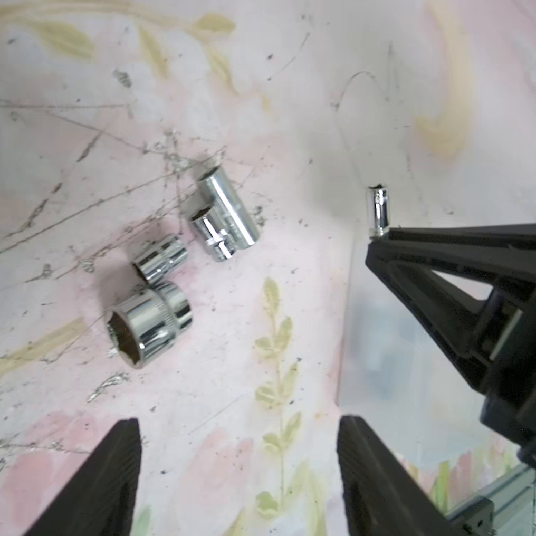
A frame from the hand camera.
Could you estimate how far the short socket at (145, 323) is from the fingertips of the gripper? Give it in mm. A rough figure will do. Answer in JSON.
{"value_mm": 79}
